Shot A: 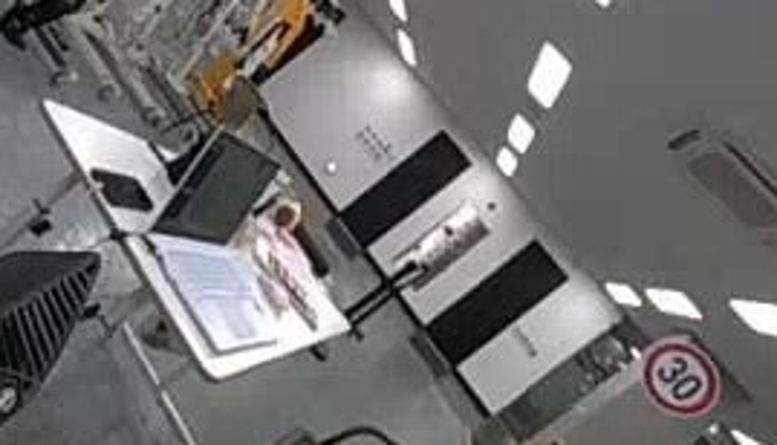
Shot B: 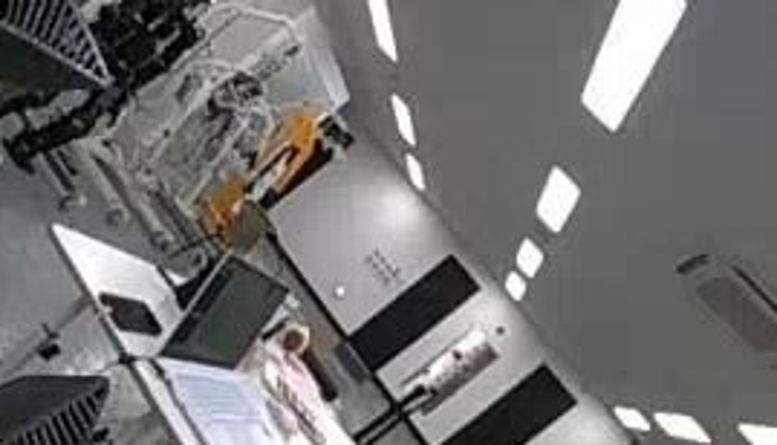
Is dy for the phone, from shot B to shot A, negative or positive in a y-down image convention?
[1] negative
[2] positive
1
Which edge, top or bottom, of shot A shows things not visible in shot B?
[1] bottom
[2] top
1
